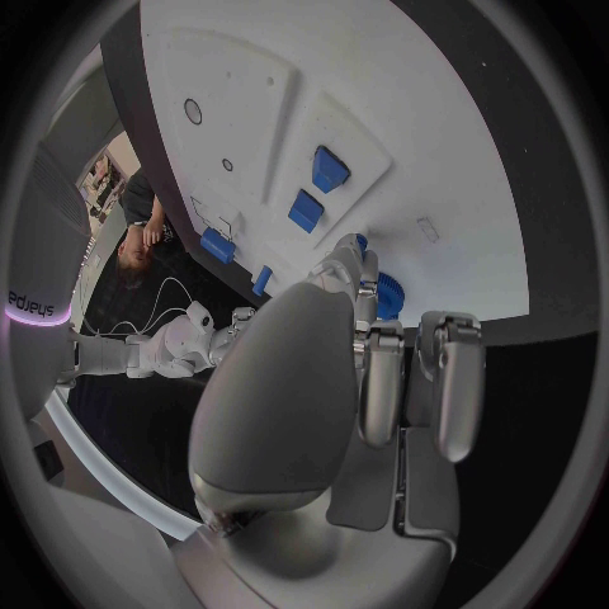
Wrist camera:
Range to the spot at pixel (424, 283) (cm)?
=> Close to 13.7 centimetres.
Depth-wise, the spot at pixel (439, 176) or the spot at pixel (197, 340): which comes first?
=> the spot at pixel (439, 176)
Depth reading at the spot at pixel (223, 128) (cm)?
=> It's 9.6 centimetres away.
